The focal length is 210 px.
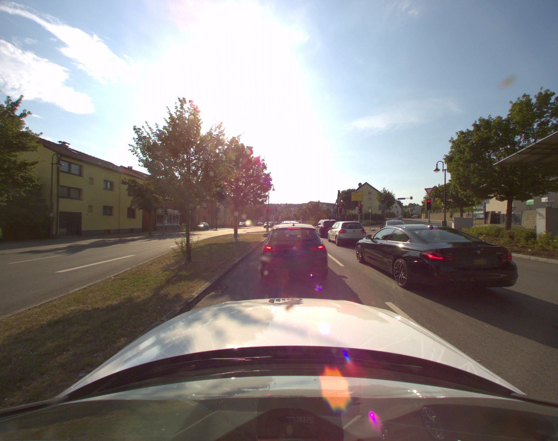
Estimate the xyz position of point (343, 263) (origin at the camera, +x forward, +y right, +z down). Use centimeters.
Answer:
(729, 212, 153)

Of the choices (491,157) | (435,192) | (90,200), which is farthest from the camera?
(435,192)

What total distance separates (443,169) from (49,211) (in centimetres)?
3392

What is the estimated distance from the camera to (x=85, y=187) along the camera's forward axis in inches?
791

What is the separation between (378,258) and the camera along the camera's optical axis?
7.51 meters

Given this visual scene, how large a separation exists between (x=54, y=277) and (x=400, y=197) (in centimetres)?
5790

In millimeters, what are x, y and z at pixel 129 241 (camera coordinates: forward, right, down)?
(17865, -13148, 1839)

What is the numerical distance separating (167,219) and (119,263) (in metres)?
33.2

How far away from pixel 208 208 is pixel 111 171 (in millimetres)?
27956

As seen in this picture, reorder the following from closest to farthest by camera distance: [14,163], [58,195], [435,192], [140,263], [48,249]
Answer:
1. [140,263]
2. [14,163]
3. [48,249]
4. [58,195]
5. [435,192]

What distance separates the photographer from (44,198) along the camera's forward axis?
17.4m

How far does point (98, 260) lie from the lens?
847 cm

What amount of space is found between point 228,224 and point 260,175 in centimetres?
5036

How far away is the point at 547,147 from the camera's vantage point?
9.04 metres

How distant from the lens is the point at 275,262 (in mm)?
4973

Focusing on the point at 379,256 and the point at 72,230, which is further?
the point at 72,230

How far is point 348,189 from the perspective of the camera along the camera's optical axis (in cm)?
5529

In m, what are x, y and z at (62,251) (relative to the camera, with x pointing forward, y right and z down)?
(11.48, -12.10, 1.74)

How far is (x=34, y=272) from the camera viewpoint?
659 centimetres

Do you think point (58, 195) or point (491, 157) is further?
point (58, 195)

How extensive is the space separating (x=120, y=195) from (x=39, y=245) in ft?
38.3

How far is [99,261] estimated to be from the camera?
8172mm

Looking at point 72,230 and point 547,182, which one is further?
point 72,230
